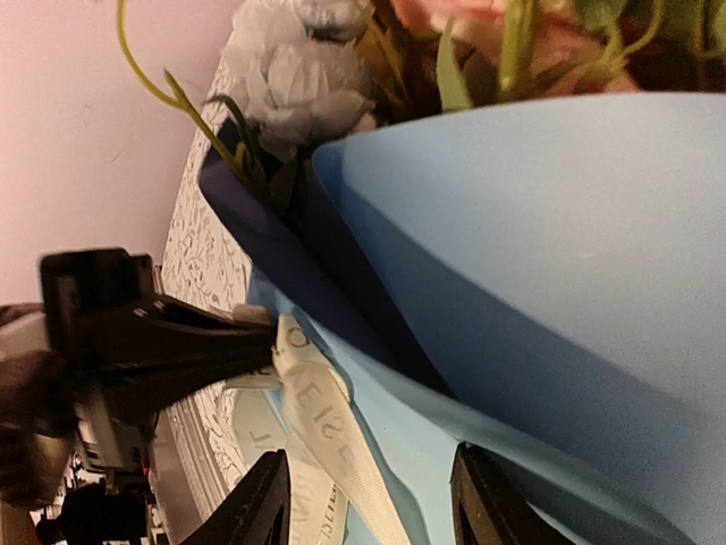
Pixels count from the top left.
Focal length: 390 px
> How far does the spot at pixel column 540, row 235 lie from the point of view of this shot? No need to be exact.
8 cm
> How far does the spot at pixel column 296, row 216 lie from the point of view of this shot? No need to be exact.
13 cm
> How far does the spot at pixel column 522, row 438 lie from the point of view of this shot? No need to be exact.
8 cm
> How far does the spot at pixel column 76, row 47 lie from the point of view of this shot? No need to be exact.
44 cm
